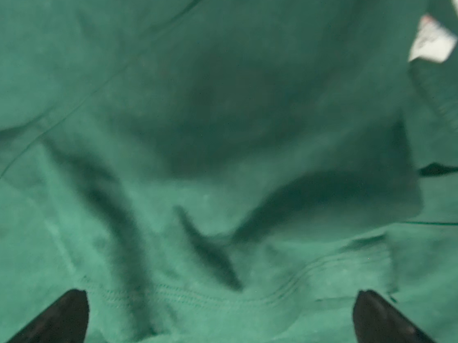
* **offset from gripper axis to the small white label:** Right 9.8 cm; up 7.2 cm.
* **the green t-shirt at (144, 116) L/R of the gripper:** Left.
* **TCP approach distance the green t-shirt:** 6.8 cm.
